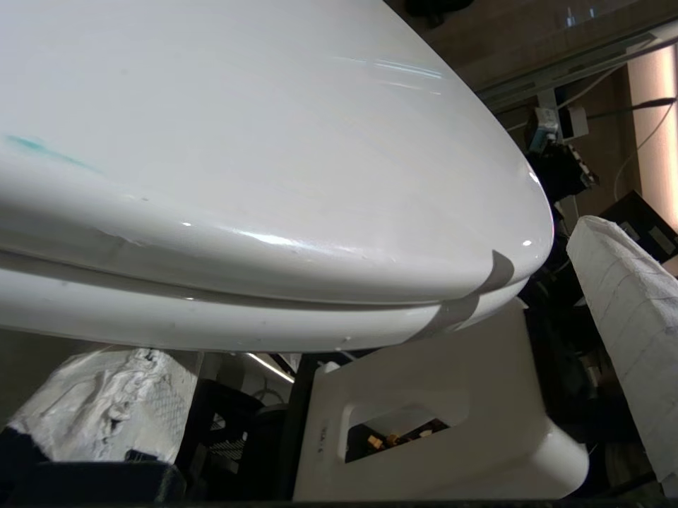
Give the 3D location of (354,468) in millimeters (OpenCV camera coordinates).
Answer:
(14, 187, 391)

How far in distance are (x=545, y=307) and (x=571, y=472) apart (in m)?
0.12

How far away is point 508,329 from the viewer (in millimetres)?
352

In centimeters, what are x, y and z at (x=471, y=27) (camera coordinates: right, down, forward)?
(53.0, -90.9, 181.7)

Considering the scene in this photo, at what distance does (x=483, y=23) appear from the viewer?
1806mm

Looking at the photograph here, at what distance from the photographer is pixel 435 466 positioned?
1.099 feet

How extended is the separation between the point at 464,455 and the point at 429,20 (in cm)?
184.4

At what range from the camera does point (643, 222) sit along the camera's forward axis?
925 millimetres

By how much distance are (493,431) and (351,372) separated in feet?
0.63

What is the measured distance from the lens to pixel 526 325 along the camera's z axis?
13.55 inches

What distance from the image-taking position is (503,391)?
32.4cm

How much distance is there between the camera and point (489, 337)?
1.182 feet

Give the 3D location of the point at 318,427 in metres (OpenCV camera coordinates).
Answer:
(-0.021, 0.174, 0.452)

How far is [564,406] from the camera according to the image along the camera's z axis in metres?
0.29

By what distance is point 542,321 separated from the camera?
0.34 metres
